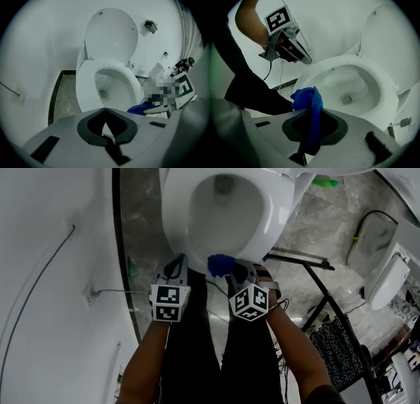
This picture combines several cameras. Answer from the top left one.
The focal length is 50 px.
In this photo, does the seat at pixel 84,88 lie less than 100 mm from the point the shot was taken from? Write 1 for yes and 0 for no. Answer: 0
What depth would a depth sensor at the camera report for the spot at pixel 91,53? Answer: 292 mm
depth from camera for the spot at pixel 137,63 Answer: 834 mm
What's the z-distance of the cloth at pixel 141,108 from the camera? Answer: 138 mm
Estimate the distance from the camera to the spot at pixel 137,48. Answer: 599 mm
